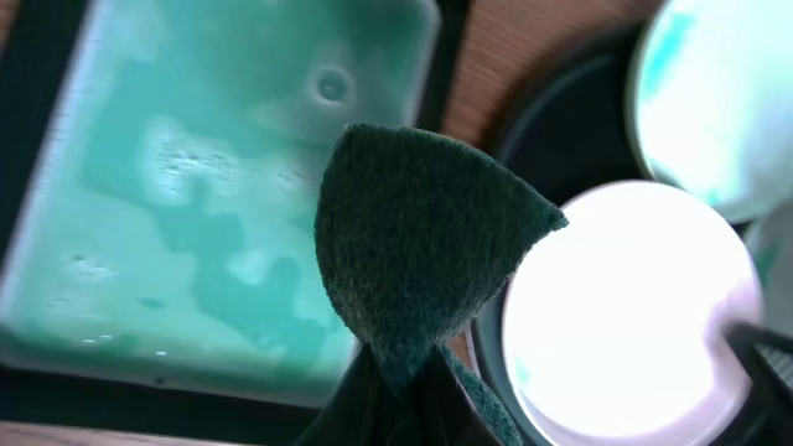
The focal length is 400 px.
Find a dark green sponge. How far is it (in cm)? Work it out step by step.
Position in the image: (430, 223)
Edge pixels: (332, 302), (480, 151)
Span in the image = sqrt((480 - 332)^2 + (302 - 151)^2) = 211 px
True span ≈ 4.9 cm
Distance = focal length * true span / span in the image = 400 * 4.9 / 211 = 9.3 cm
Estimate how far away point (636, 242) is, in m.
0.283
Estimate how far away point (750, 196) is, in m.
0.303
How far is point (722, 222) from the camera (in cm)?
28.1
